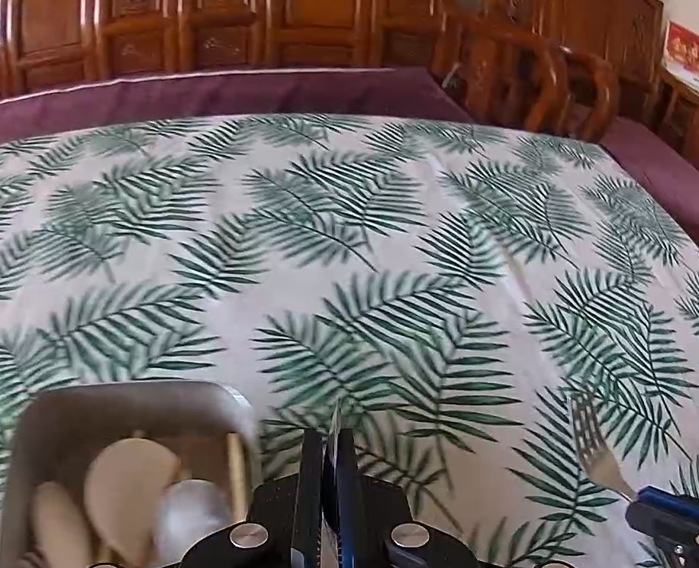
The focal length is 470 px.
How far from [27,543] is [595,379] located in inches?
15.05

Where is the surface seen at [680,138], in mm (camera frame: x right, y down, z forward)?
(1068, -494, 1191)

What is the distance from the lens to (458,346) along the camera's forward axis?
32.2 centimetres

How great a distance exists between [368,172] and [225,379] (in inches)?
11.80

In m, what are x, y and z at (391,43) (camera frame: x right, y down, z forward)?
(0.118, -0.647, 1.138)

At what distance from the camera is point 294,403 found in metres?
0.276

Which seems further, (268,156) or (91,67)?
(91,67)

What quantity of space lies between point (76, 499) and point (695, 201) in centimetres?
124.0

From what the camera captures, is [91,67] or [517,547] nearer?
[517,547]

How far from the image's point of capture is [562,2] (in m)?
1.128

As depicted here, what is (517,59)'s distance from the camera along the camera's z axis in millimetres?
813

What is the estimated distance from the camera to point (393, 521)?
0.278 ft

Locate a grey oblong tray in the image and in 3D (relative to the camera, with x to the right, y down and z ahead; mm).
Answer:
(40, 418), at (-155, 65, 191)

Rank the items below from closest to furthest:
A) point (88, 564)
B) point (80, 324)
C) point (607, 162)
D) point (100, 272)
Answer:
point (88, 564) < point (80, 324) < point (100, 272) < point (607, 162)

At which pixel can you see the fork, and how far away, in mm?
(593, 445), 275 mm

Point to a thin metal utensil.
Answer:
[333, 418]

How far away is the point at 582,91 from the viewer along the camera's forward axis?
81.8cm

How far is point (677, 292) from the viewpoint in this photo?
0.426m

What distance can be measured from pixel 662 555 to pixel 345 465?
266mm

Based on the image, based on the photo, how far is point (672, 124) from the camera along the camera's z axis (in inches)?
48.07
